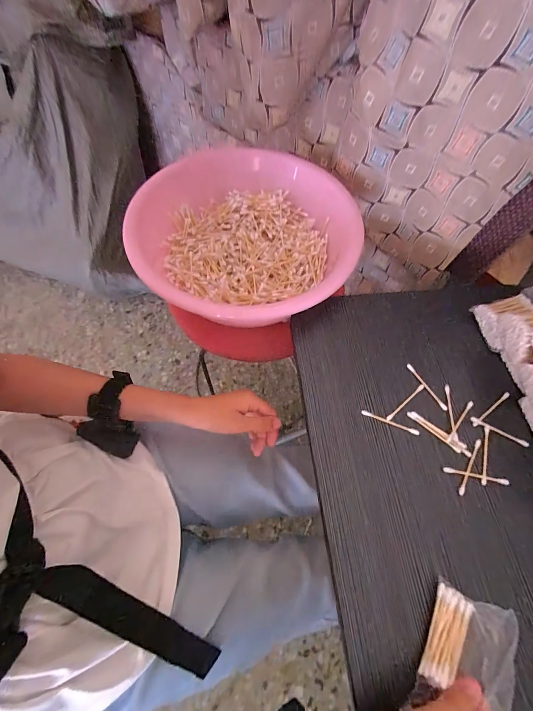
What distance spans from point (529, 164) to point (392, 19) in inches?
10.19

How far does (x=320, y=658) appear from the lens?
0.662m

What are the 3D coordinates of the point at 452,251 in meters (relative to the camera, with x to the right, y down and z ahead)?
(0.331, -0.186, 0.545)

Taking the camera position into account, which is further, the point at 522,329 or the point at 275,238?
the point at 275,238

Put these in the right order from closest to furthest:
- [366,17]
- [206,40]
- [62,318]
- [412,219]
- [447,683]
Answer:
[447,683] < [366,17] < [412,219] < [206,40] < [62,318]

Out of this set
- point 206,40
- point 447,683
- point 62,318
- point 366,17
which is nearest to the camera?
point 447,683

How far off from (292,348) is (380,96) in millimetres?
377

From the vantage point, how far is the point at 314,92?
53.4cm

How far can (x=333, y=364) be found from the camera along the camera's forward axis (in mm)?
483

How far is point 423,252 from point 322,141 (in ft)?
0.944

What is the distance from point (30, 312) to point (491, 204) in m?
1.238

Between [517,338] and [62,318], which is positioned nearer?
[517,338]

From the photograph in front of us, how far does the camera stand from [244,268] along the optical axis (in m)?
0.515

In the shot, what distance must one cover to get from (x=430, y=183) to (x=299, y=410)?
611mm

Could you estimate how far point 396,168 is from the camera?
0.497 meters

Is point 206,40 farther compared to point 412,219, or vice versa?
point 206,40

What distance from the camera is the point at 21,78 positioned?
25.63 inches

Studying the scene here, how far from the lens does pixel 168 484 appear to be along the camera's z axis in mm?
419

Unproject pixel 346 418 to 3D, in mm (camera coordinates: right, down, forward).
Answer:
(123, 93, 481)

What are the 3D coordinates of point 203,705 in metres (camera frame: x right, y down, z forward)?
(-0.121, 0.681, 0.637)

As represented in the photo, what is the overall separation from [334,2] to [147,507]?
0.715 meters

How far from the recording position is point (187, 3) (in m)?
0.530

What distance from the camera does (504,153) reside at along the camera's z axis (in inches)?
16.23
